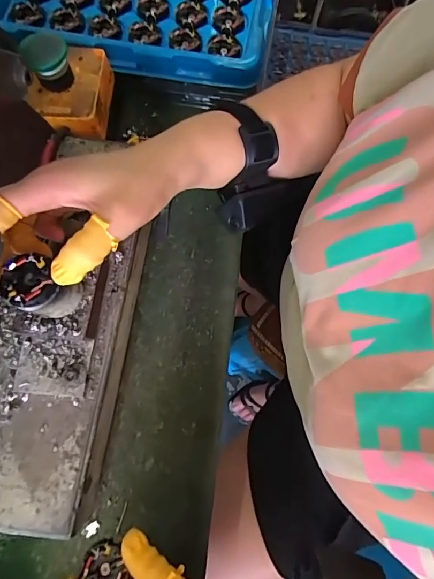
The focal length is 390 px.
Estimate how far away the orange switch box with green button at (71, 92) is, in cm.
33.8
